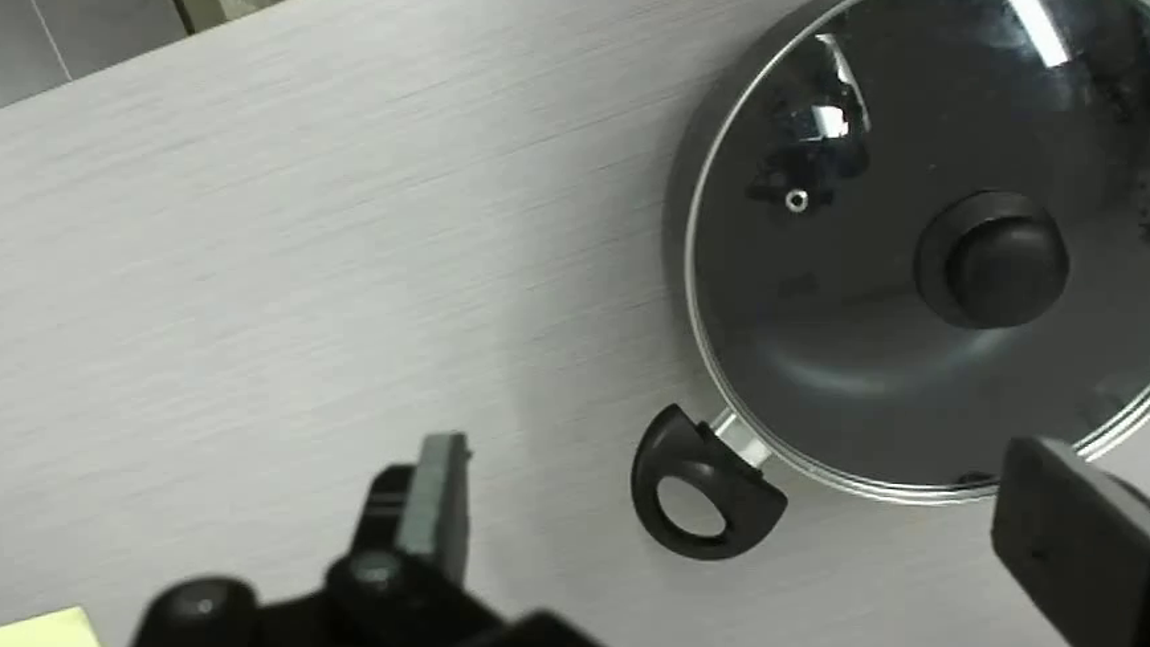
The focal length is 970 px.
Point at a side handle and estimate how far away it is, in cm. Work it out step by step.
Pixel: (749, 509)
Edge pixels: (656, 540), (732, 450)
Size in the image = √((732 − 656)² + (540 − 450)²) = 118 px
Real size ≈ 6.2 cm
Distance = focal length × real size / size in the image = 970 × 6.2 / 118 = 51.0 cm
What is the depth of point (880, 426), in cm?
48.3
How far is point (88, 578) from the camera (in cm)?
64.4
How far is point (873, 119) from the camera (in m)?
0.432
